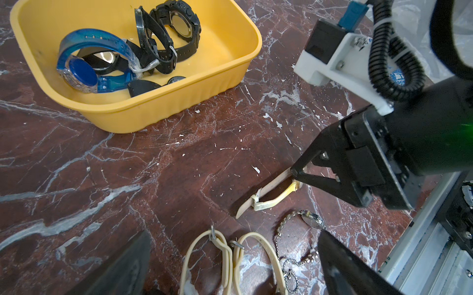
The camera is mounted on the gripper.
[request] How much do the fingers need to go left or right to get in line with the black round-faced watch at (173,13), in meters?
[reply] 0.09 meters left
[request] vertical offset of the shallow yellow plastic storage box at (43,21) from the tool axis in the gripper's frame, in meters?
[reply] 0.12 meters up
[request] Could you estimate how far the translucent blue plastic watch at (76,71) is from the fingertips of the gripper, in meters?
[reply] about 0.23 meters
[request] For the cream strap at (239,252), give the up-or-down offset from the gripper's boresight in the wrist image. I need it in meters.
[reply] 0.08 meters down
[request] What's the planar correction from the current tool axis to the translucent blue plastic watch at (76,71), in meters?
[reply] 0.18 meters left, 0.08 meters up
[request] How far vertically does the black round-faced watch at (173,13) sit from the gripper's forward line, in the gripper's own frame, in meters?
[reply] 0.14 meters up
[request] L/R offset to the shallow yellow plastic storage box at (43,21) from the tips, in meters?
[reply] 0.20 meters left
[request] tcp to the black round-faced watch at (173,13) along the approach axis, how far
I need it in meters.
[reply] about 0.24 meters
